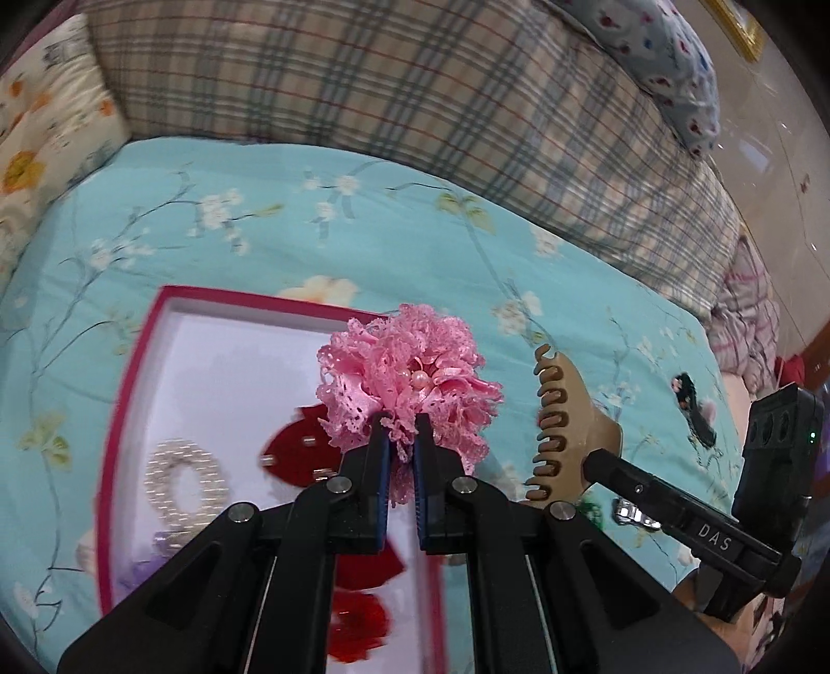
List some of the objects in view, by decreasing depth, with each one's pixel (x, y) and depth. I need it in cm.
1. white tray: [221, 371], 20.8 cm
2. pearl bracelet: [168, 455], 15.6 cm

